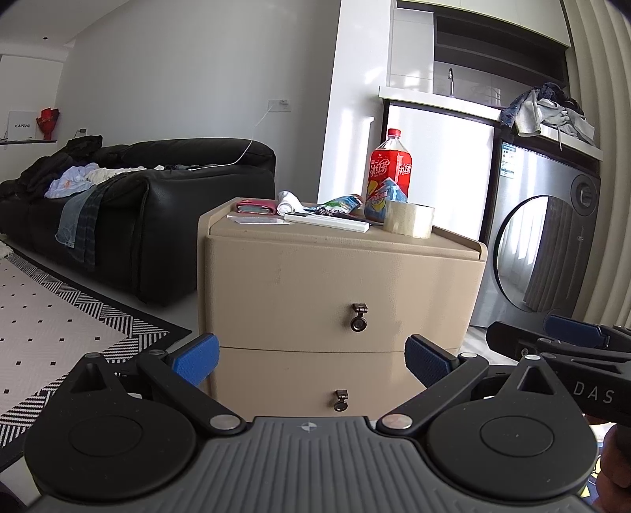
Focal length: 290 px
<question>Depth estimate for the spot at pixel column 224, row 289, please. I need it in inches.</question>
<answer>Maybe 14.4 in.</answer>
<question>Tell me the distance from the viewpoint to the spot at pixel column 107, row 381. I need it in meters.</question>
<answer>Its depth is about 0.071 m.</answer>
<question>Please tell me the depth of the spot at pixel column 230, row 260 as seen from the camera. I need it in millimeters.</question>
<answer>About 357 mm from the camera.</answer>
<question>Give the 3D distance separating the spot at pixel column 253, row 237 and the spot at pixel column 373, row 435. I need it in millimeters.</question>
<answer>Just about 333 mm.</answer>
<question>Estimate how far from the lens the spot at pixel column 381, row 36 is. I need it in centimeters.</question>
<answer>I'd say 105.1 cm.</answer>
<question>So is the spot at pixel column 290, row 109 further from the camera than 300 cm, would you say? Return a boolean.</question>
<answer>False</answer>
